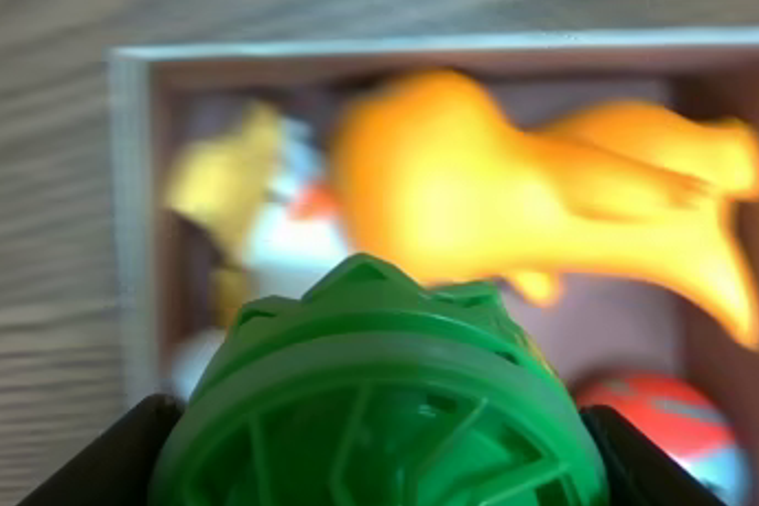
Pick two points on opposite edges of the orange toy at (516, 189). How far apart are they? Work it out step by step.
True size ≈ 13.1 cm
Edge pixels: (330, 152), (732, 232)
Apparent size = √((732 - 330)² + (232 - 152)²) = 410 px
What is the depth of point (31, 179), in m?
0.257
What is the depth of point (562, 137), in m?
0.219
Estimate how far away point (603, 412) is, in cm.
8.9
